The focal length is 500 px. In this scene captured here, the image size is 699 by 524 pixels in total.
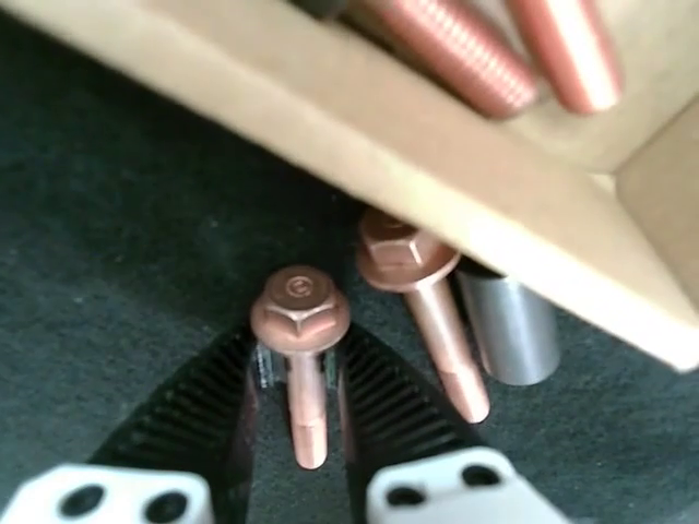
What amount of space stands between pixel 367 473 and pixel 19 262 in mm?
94

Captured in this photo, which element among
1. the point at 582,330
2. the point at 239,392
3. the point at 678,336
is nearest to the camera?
the point at 678,336

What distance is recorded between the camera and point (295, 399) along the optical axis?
4.83 inches

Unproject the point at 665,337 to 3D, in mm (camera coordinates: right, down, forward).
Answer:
(46, 12, 70)

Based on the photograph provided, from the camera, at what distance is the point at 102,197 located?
10.6cm

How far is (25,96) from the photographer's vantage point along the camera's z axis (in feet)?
0.309

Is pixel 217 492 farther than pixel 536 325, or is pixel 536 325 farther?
pixel 536 325

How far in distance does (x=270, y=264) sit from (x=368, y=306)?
0.085 ft

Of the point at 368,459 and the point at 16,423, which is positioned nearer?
the point at 368,459

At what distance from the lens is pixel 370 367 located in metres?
0.102

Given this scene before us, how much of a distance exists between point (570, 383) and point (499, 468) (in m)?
0.078

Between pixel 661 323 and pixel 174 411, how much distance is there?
78 millimetres

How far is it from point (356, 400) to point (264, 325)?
0.023 meters

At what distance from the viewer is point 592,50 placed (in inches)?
3.02

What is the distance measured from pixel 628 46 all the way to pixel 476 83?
3.0 centimetres

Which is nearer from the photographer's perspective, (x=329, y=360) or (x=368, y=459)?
(x=368, y=459)

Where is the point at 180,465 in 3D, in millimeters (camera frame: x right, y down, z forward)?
(-25, 33, 78)

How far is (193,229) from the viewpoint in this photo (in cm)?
10.9

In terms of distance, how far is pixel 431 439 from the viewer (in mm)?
83

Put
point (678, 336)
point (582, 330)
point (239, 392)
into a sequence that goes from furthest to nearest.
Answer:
point (582, 330) > point (239, 392) > point (678, 336)

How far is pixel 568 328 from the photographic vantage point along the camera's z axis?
130 millimetres

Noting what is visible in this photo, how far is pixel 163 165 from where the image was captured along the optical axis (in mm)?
101

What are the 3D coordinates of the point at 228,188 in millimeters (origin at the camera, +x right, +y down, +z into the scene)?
(-23, -14, 103)
